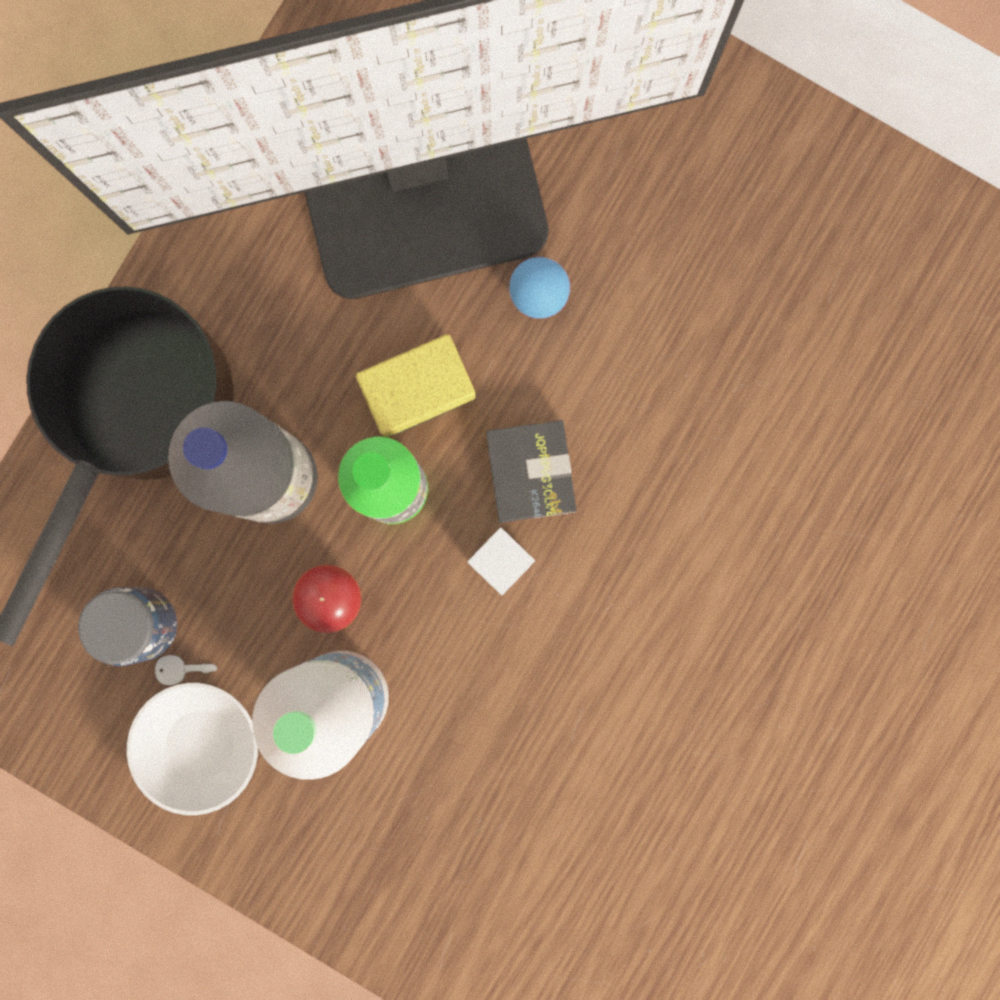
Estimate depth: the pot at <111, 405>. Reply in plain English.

The distance from the camera to the pot at <111, 405> is 1.35 m.

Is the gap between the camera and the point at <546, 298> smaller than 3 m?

Yes

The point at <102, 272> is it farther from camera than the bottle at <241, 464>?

Yes

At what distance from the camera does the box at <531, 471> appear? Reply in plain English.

By my estimate, the box at <531, 471> is 1.32 m from the camera.

